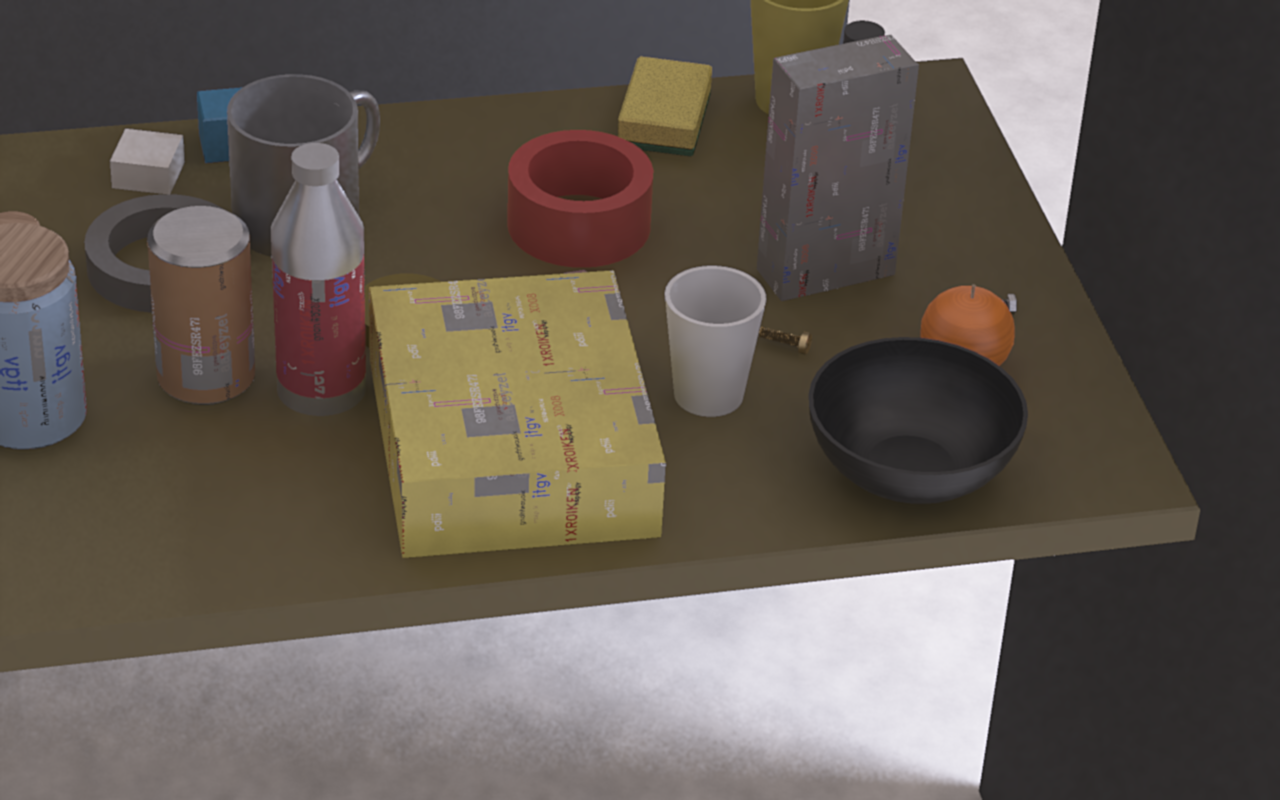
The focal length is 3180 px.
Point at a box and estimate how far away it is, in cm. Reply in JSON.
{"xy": [513, 414], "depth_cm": 203.7}
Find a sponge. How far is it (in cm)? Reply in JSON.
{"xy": [665, 105], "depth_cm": 239.0}
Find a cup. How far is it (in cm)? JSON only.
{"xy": [712, 336], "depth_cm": 209.1}
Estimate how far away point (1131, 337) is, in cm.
252.0
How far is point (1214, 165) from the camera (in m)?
2.310
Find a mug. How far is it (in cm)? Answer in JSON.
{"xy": [284, 127], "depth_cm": 229.8}
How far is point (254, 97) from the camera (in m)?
2.268
